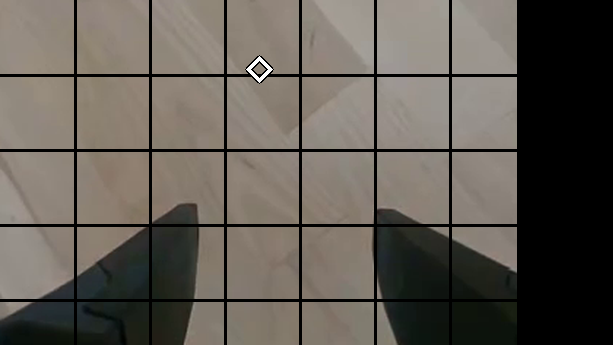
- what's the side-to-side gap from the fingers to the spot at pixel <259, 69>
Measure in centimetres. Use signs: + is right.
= -0.4
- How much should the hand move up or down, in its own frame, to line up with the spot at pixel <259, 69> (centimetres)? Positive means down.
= -0.9
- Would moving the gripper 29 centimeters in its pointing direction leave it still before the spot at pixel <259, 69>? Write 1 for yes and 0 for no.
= 0
